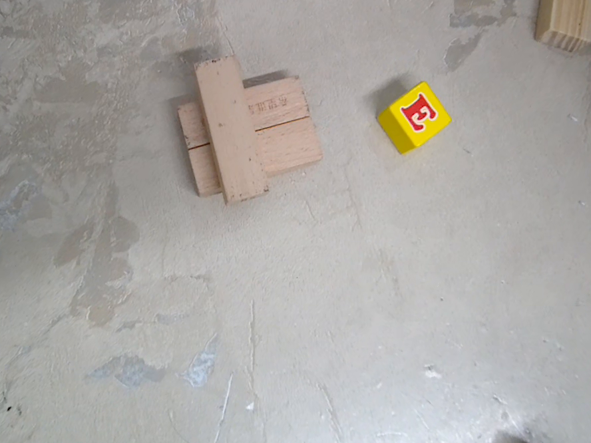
Measured across, the lettered yellow block comes to 3 centimetres.
Looking through the camera, the tan wooden plank at (x=219, y=75) is about 25 centimetres away.
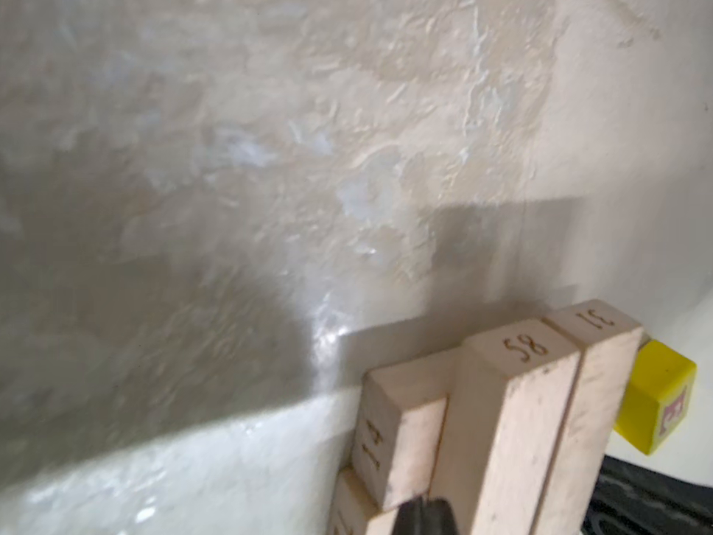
Measured across, the small tan block at (x=406, y=388) comes to 2 centimetres.
Looking through the camera, the pale grooved block at (x=594, y=324) is about 12 centimetres away.
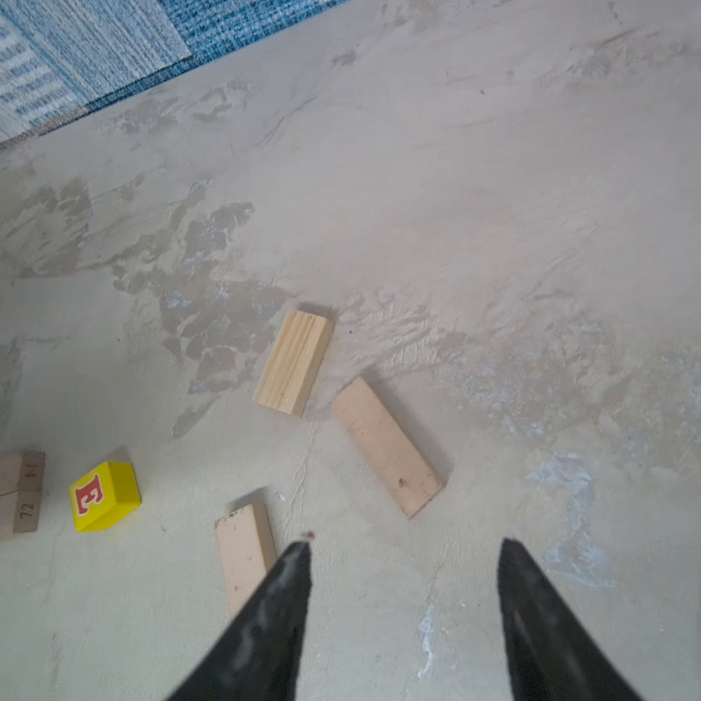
Looking through the camera, the yellow cube is about 24 centimetres away.
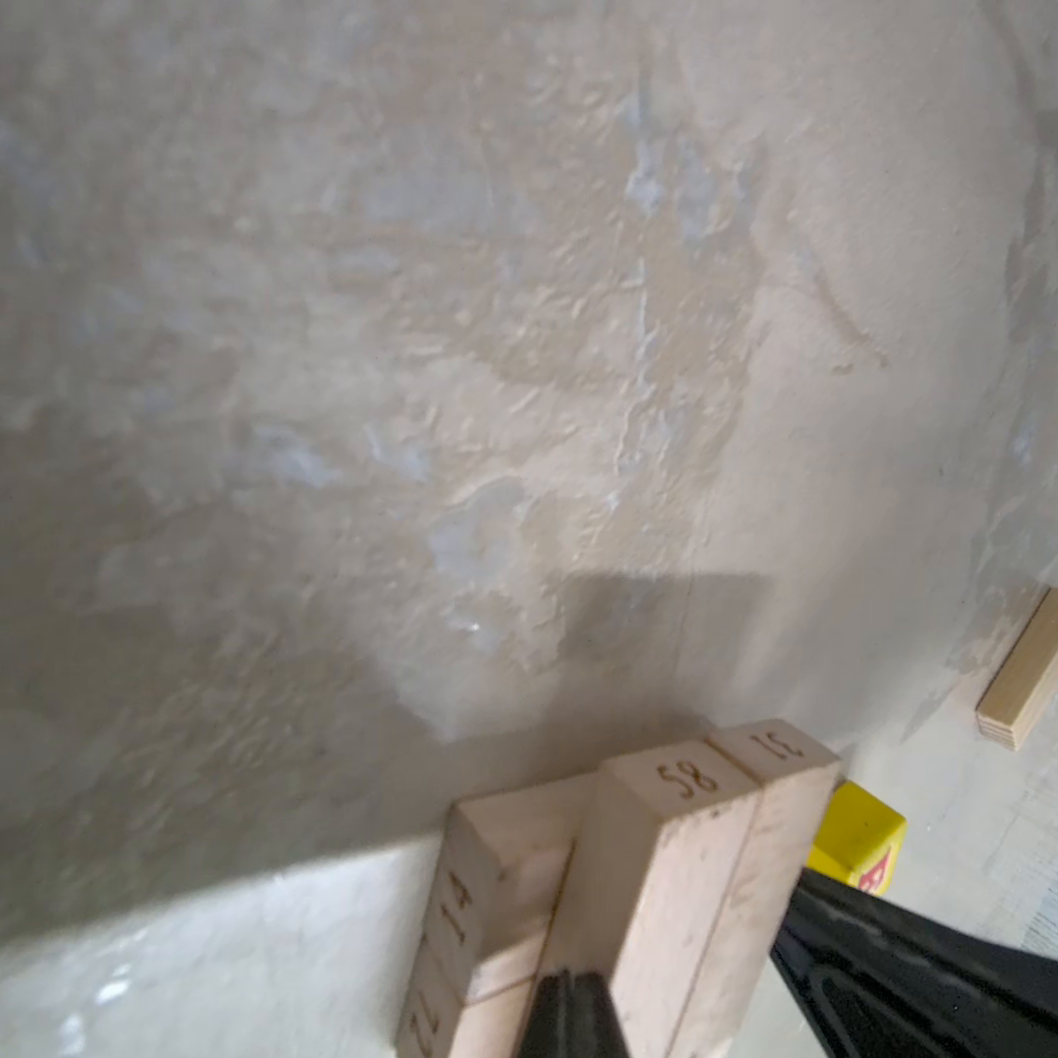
Looking through the camera, the small tan block at (x=508, y=833) is about 10 centimetres away.
